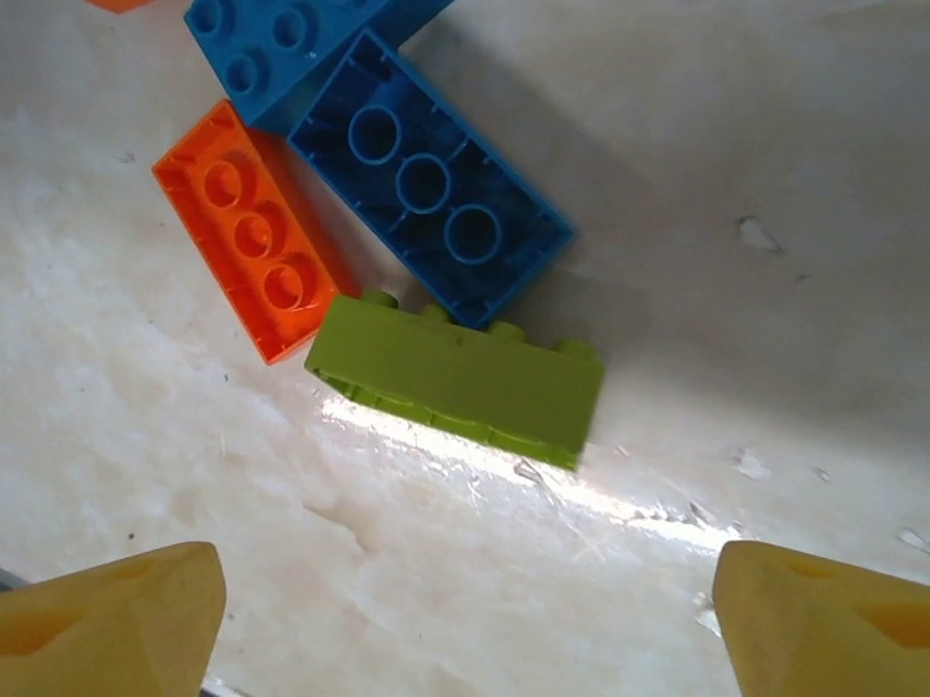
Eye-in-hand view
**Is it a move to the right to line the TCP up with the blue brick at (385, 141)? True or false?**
false

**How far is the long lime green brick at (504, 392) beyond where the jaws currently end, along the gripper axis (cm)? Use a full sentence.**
In the gripper's forward direction, the gap from the tips to the long lime green brick at (504, 392) measures 3.4 cm.

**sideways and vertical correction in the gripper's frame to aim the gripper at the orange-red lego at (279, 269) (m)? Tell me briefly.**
Move the gripper 0.051 m left and 0.026 m up.

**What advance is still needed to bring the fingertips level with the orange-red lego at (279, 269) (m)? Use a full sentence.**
The forward distance from the fingertips along the gripper's axis to the orange-red lego at (279, 269) is 0.081 m.

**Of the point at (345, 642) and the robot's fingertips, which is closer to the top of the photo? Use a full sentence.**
The robot's fingertips are nearer the top of the photo than the point at (345, 642).

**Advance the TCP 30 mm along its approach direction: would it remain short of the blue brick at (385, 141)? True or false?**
true

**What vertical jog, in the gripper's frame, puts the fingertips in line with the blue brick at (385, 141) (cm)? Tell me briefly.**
The gripper should go 5.9 cm up.

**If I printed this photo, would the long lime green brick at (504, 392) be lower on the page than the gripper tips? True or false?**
False.

